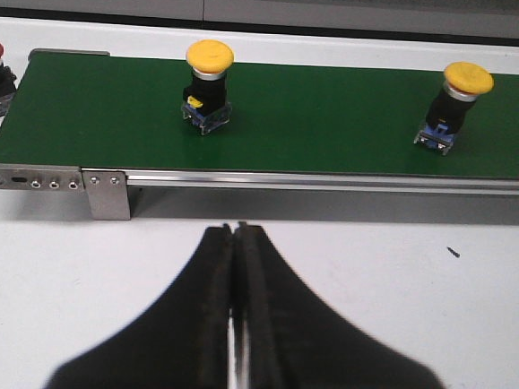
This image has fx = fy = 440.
Not the length, the width: how wide is the yellow button at pixel (209, 56)? approx. 36 millimetres
Of the two, the green conveyor belt at pixel (87, 111) and the yellow button at pixel (209, 56), which is closest to the camera? the yellow button
